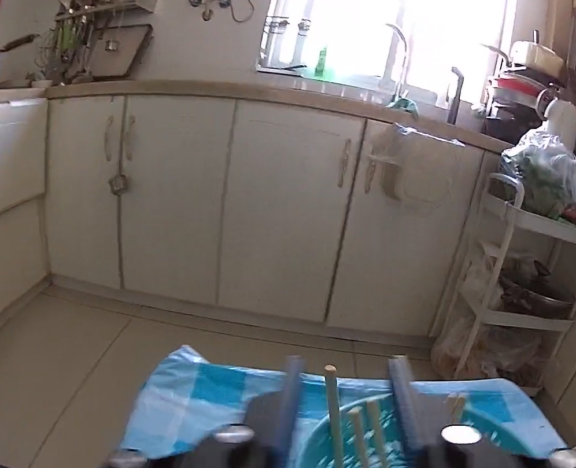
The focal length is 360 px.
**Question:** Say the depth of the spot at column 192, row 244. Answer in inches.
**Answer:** Looks like 43.7 inches.

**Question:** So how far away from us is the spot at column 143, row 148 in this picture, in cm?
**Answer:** The camera is 102.2 centimetres from the spot at column 143, row 148.

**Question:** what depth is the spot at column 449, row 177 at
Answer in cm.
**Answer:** 84.5 centimetres, roughly.

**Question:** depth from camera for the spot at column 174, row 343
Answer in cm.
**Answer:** Roughly 106.4 centimetres.

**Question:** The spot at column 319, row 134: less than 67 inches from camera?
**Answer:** yep

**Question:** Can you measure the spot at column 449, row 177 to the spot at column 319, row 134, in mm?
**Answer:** The distance is about 373 millimetres.

